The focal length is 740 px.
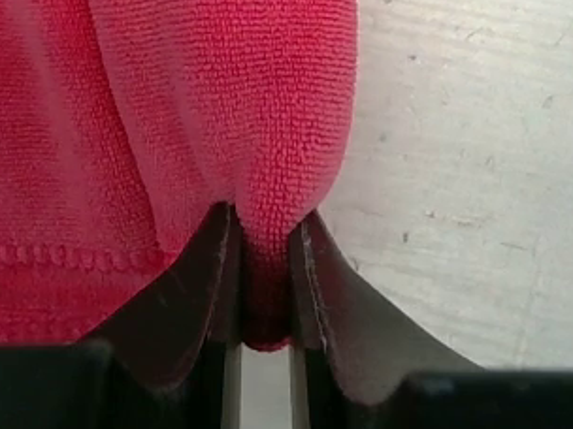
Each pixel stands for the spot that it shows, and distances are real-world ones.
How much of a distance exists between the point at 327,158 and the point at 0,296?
8.4cm

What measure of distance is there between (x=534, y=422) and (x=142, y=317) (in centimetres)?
6.5

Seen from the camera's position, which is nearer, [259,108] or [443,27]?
[259,108]

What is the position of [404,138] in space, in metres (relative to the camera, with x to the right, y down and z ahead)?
(0.028, -0.018, 0.175)

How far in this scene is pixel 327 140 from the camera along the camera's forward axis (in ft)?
0.460

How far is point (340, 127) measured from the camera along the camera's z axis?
14.3 centimetres

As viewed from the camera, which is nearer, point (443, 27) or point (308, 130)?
point (308, 130)

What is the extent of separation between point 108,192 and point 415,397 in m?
0.133

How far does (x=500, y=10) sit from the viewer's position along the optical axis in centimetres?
17.1

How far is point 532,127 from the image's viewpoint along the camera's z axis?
0.580 feet

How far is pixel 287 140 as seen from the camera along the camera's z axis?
5.36 inches

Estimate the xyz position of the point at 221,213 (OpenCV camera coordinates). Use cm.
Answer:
(-1.2, 0.0, 13.9)

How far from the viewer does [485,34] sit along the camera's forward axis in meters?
0.172

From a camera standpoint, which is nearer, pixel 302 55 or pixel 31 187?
pixel 302 55

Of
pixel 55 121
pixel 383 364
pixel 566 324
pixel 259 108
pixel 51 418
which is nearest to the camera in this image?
pixel 51 418

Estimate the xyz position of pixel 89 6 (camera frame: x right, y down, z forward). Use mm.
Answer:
(-42, -45, 154)

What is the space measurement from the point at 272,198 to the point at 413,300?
0.204 ft

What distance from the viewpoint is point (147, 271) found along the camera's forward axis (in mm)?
169

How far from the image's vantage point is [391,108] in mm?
173

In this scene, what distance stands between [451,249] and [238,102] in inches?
2.82

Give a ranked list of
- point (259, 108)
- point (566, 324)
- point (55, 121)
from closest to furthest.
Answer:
point (259, 108), point (55, 121), point (566, 324)

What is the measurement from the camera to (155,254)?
168mm

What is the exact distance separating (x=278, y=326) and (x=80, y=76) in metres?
0.069
